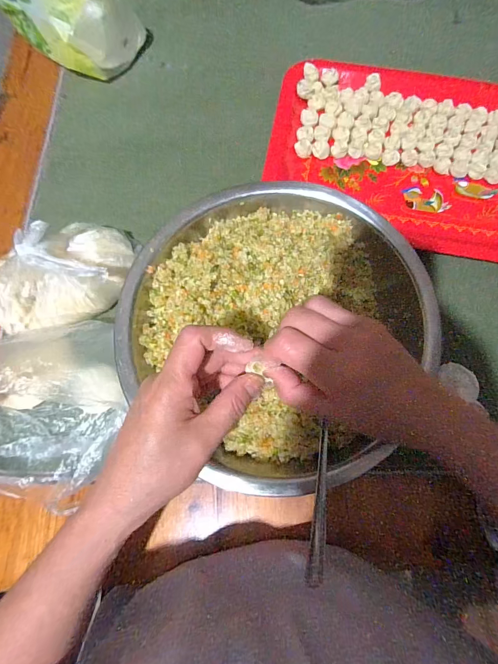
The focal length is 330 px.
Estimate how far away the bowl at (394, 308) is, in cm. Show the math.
Edge pixels: (114, 340), (441, 340)
True size ~ 32.5 cm
Apparent size = 441 - 114 = 327 px
Distance from the camera = focal length * true size / apparent size = 330 * 32.5 / 327 = 32.8 cm
